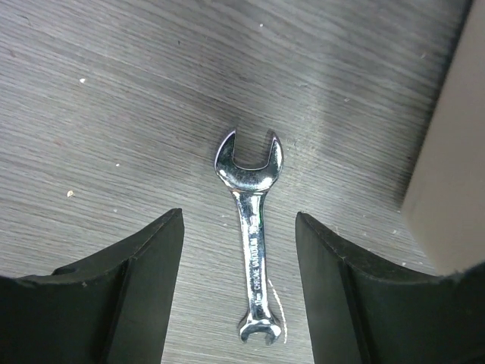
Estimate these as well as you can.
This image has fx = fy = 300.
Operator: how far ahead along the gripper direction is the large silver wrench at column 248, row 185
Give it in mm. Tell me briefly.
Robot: About 29 mm along the axis.
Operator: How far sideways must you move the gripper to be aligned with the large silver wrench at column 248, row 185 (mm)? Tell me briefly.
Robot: Should be 5 mm to the right.
